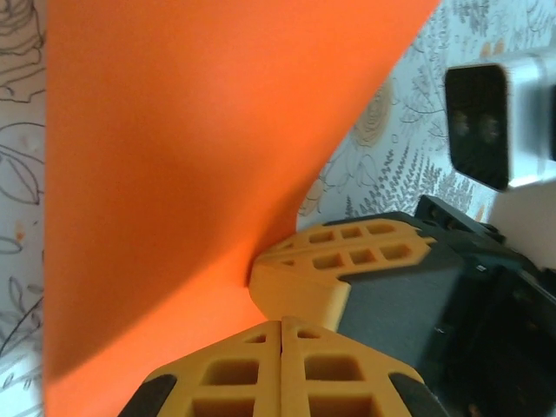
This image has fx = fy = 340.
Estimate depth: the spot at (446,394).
About 12.2 cm.
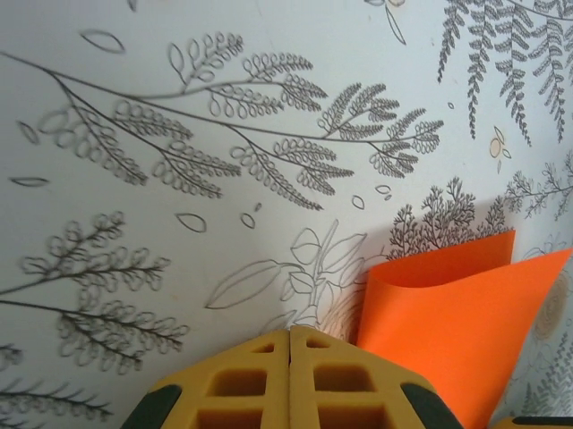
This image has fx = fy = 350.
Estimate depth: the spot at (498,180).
About 13.9 cm.
